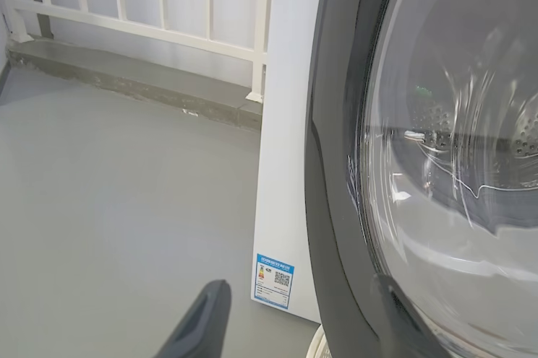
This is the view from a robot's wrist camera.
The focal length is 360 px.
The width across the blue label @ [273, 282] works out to 63 millimeters.
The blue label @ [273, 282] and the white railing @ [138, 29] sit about 1080 millimeters from each other.
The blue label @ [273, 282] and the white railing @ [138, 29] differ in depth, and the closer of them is the blue label.
